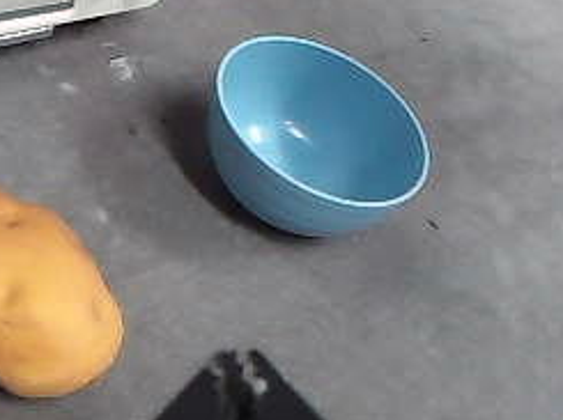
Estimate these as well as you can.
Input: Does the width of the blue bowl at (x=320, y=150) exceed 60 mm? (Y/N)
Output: Y
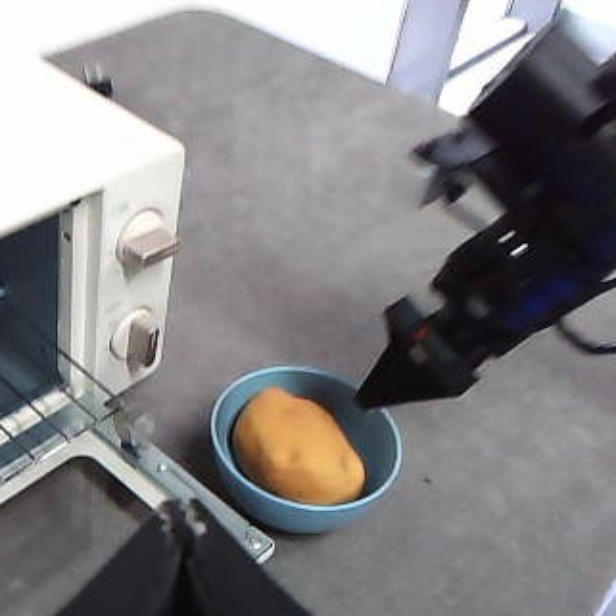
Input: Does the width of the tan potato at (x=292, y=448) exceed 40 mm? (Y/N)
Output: Y
